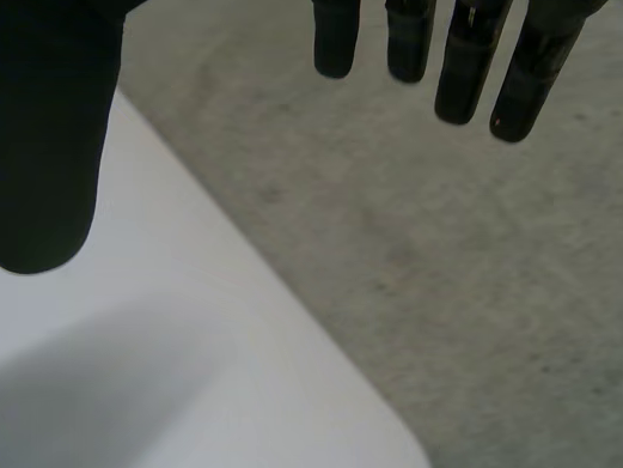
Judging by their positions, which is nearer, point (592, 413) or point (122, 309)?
point (122, 309)

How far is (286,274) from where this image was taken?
0.695 metres

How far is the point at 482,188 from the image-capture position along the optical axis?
2.038ft

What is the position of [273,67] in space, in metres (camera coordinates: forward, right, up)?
(0.651, -0.052, 0.229)

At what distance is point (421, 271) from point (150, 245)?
366 mm

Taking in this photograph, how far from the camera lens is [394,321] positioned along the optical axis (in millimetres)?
676

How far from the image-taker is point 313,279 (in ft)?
2.263

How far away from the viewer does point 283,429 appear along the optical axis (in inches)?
17.38

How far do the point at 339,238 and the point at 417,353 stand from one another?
20.1 cm

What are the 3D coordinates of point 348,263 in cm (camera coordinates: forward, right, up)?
(67.6, 5.3, -4.3)

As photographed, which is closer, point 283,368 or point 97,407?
point 97,407

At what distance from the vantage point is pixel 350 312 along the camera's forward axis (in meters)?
0.687

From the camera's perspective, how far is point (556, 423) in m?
0.650

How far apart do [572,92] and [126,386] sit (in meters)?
0.591

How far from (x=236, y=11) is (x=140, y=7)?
0.143m

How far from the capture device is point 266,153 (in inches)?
26.48

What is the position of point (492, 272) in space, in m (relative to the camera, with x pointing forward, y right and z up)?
(0.636, 0.246, -0.052)

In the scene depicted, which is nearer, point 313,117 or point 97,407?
point 97,407

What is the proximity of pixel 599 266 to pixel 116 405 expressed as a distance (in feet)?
1.934

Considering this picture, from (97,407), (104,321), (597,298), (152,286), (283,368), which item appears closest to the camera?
(97,407)

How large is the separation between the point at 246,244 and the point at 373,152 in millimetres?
222

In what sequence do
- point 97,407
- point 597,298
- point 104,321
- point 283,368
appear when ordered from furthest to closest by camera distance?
point 597,298 → point 283,368 → point 104,321 → point 97,407

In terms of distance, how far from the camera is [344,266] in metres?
0.677
